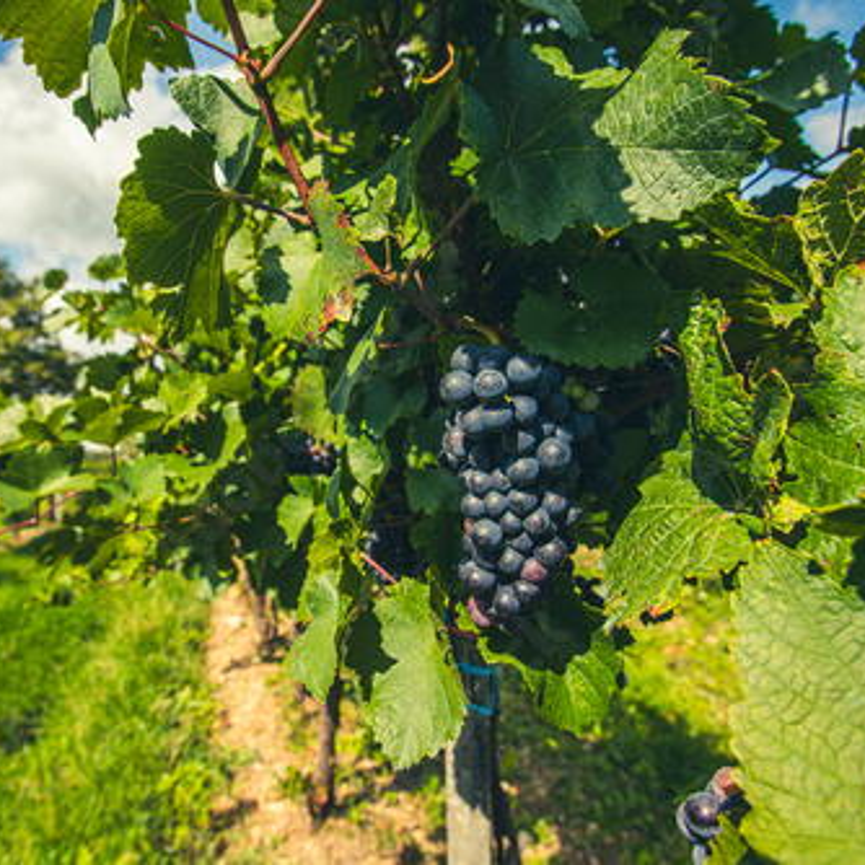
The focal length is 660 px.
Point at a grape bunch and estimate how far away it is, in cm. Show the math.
Pixel: (519, 472)
Opposite edges: (514, 628), (521, 356)
Span in the image = √((521 − 514)² + (628 − 356)²) = 272 px
True span ≈ 14.1 cm
Depth = focal length × true span / span in the image = 660 × 14.1 / 272 = 34.2 cm
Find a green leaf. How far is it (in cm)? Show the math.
Pixel: (602, 141)
Opposite edges: (467, 141), (762, 135)
Span in the image = √((762 − 467)² + (141 − 135)²) = 295 px
True span ≈ 13.8 cm
Depth = focal length × true span / span in the image = 660 × 13.8 / 295 = 30.9 cm
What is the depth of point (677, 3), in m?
0.388
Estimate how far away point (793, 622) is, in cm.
24.1
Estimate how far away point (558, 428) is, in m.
0.340
